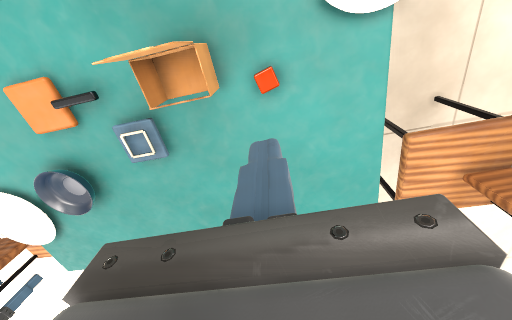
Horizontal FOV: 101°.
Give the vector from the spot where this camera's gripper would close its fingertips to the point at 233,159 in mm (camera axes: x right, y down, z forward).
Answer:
(-74, 4, 469)

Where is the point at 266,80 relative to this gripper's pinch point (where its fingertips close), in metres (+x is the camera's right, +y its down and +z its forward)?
(0.016, -0.177, 0.334)

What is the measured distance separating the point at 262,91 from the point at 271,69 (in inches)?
2.04

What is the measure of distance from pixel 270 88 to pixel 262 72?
0.040m

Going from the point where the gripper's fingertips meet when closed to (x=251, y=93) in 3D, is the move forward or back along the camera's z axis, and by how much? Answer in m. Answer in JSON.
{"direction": "forward", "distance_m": 0.374}

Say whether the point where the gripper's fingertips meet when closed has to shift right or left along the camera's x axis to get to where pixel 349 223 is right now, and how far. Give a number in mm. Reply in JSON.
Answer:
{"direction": "right", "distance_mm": 18}

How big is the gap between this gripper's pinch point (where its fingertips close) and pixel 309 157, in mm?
478

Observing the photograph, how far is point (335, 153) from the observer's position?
1.961 ft

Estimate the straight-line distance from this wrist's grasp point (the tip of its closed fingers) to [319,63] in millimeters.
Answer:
421

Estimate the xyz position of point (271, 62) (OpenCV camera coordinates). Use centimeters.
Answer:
(3.6, -22.5, 49.0)

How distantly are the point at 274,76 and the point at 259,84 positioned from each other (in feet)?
0.126

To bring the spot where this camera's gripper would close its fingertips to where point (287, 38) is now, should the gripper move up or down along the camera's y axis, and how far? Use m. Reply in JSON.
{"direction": "up", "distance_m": 0.261}

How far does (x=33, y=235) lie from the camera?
811 millimetres

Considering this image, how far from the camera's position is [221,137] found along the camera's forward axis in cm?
58.8

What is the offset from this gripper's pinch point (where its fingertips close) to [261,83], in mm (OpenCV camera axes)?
(5, -171, 338)

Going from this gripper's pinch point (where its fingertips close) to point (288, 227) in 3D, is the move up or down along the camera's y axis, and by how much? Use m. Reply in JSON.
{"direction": "down", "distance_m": 0.025}

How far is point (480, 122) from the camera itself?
856 millimetres

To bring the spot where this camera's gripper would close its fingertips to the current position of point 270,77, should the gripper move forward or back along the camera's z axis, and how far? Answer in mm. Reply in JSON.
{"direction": "forward", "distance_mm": 331}

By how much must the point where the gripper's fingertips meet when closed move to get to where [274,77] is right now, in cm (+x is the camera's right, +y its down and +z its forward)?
(3.5, -18.2, 33.1)

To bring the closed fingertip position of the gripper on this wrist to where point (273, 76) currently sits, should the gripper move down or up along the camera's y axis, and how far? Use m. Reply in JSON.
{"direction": "up", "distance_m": 0.184}
